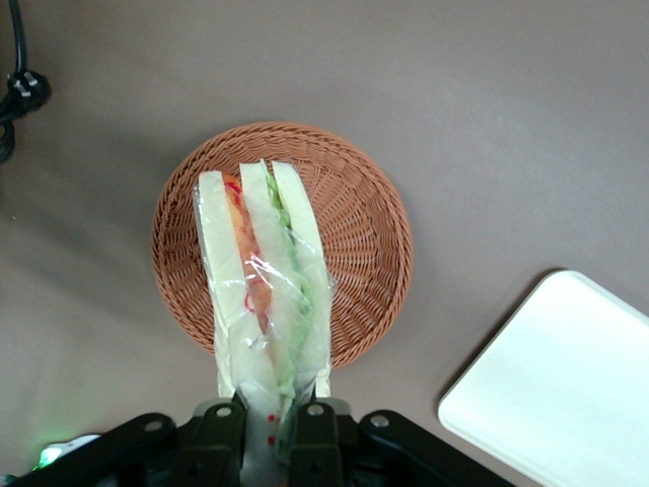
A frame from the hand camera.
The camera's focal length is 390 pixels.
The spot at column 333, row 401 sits 12.9 cm from the camera.
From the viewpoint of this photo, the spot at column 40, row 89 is 44.3 cm away.
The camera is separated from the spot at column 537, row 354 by 50.6 cm.
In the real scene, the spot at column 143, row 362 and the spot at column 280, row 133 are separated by 37.5 cm, point to point.
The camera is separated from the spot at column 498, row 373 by 51.6 cm.
